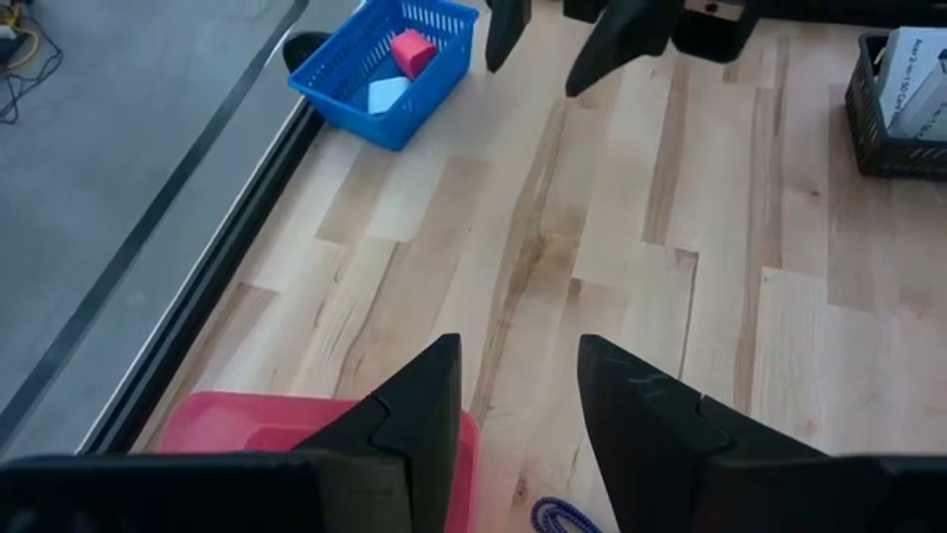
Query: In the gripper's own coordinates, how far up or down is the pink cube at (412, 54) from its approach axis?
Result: Move the gripper 3.7 in up.
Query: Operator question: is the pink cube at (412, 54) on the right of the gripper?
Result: no
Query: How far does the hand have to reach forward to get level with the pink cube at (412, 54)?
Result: Something like 15.0 in.
